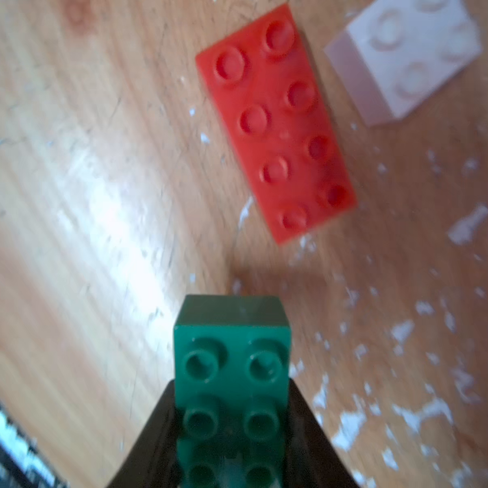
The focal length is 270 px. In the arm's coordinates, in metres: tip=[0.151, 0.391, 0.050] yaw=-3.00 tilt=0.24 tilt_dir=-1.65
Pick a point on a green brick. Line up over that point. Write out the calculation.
Green brick: at (232, 359)
Going straight down, the gripper lands at: (233, 393)
Error right in the picture ≈ -0.002 m
Error up in the picture ≈ 0.023 m
Picture right, in the arm's axes = (cos(yaw), sin(yaw)) = (cos(-3.00), sin(-3.00)) = (-0.990, -0.141)
Picture up, in the arm's axes = (-sin(yaw), cos(yaw)) = (0.141, -0.990)
Move = error right · picture right + error up · picture up = -0.002 · (-0.990, -0.141) + 0.023 · (0.141, -0.990) = (0.005, -0.022) m
New position = tip + move = (0.151, 0.391) + (0.005, -0.022) = (0.156, 0.369) m
Length of the move = √(0.005² + (-0.022)²) = 0.023 m
Lined up before moving (within 0.02 m)? 0.023 ≥ 0.02, so no
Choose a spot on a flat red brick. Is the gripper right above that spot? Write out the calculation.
Flat red brick: at (275, 126)
Going straight down, the gripper lands at: (233, 393)
Error right in the picture ≈ 0.013 m
Error up in the picture ≈ 0.083 m
Picture right, in the arm's axes = (cos(yaw), sin(yaw)) = (cos(-3.00), sin(-3.00)) = (-0.990, -0.141)
Picture up, in the arm's axes = (-sin(yaw), cos(yaw)) = (0.141, -0.990)
Move = error right · picture right + error up · picture up = 0.013 · (-0.990, -0.141) + 0.083 · (0.141, -0.990) = (-0.001, -0.084) m
New position = tip + move = (0.151, 0.391) + (-0.001, -0.084) = (0.150, 0.307) m
Length of the move = √((-0.001)² + (-0.084)²) = 0.084 m
Lined up (within 0.02 m)? 0.084 ≥ 0.02, so no
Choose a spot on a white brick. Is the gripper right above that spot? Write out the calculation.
White brick: at (406, 59)
Going straight down, the gripper lands at: (233, 393)
Error right in the picture ≈ 0.054 m
Error up in the picture ≈ 0.101 m
Picture right, in the arm's axes = (cos(yaw), sin(yaw)) = (cos(-3.00), sin(-3.00)) = (-0.990, -0.141)
Picture up, in the arm's axes = (-sin(yaw), cos(yaw)) = (0.141, -0.990)
Move = error right · picture right + error up · picture up = 0.054 · (-0.990, -0.141) + 0.101 · (0.141, -0.990) = (-0.039, -0.108) m
New position = tip + move = (0.151, 0.391) + (-0.039, -0.108) = (0.112, 0.283) m
Length of the move = √((-0.039)² + (-0.108)²) = 0.115 m
Lined up (within 0.02 m)? 0.115 ≥ 0.02, so no
